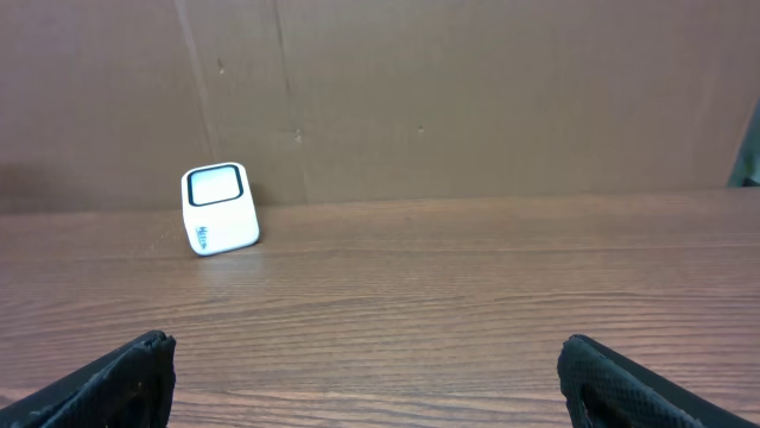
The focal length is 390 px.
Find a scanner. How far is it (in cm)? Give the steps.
Pixel: (220, 208)
Edge pixels: (183, 216), (254, 200)
Span in pixels = sqrt((254 - 183)**2 + (216 - 200)**2) = 73 px
True span ~ 9.0 cm
Depth = focal length * true span / span in pixels = 390 * 9.0 / 73 = 48.1 cm
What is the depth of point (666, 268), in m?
0.422
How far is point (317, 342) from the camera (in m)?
0.358
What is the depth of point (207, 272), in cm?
48.0
